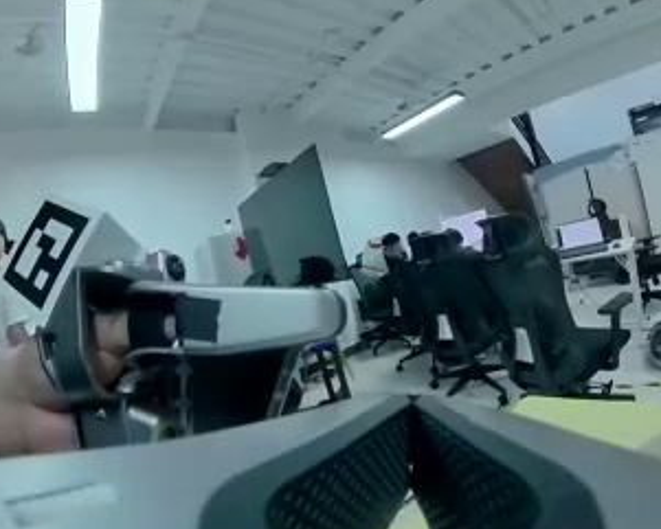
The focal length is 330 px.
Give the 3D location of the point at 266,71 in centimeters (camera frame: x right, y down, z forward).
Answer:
(-65.6, -174.5, 282.7)

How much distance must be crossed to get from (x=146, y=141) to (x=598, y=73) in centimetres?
483.1

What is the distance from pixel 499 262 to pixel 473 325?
809 mm

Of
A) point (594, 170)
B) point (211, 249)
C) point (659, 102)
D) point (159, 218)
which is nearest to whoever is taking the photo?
point (211, 249)

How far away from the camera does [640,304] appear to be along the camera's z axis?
1.800 m

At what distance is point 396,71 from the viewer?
3.117 m

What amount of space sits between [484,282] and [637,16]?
3.229m

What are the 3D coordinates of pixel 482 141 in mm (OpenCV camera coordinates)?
(2131, -1791, 4220)

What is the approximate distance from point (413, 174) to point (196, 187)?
293.7cm

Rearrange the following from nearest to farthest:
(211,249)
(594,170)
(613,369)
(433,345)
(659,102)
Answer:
(613,369)
(433,345)
(211,249)
(594,170)
(659,102)

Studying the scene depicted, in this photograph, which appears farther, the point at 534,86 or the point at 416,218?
the point at 416,218

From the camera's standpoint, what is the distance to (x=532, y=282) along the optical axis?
1.156 meters

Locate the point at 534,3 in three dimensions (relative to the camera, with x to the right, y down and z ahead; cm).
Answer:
(163.3, -227.9, 197.7)

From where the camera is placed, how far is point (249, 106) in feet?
11.265

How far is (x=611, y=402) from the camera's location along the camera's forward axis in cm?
44.8

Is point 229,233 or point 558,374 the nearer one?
point 558,374

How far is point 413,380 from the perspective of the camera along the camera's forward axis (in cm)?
261.3

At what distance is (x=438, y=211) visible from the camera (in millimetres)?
4759

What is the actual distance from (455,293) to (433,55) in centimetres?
248.0

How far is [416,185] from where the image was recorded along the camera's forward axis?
181.96 inches

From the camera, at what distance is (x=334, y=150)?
4.032 metres

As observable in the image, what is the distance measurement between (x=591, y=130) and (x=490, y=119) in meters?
2.635

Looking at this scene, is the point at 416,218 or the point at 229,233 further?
the point at 416,218
